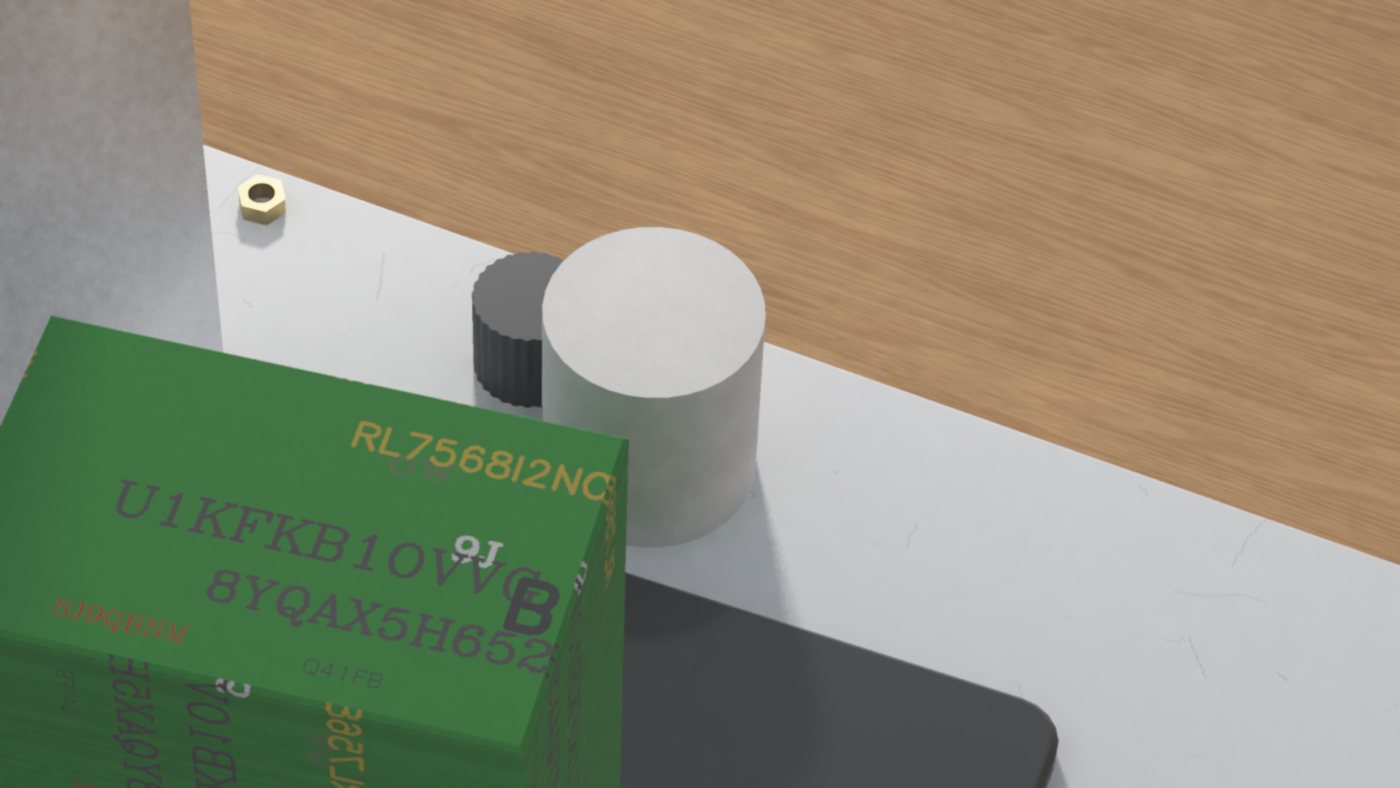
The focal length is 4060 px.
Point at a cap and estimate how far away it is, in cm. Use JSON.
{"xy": [511, 326], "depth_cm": 85.6}
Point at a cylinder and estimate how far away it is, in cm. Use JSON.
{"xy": [661, 372], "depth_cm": 81.4}
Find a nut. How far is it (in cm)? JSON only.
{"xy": [262, 191], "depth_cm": 90.5}
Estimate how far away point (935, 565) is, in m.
0.85
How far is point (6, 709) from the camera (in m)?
0.65
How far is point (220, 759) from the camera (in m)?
0.64
